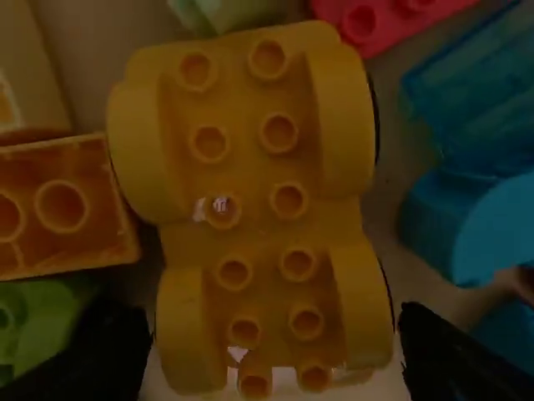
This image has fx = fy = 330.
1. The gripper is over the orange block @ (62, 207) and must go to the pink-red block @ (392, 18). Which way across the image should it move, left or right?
right
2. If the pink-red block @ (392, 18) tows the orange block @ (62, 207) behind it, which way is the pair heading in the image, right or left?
right
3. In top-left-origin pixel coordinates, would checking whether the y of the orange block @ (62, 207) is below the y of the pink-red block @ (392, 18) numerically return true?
no
